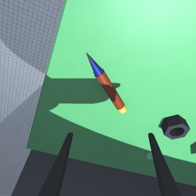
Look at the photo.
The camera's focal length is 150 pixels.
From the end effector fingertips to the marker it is 6.2 cm.
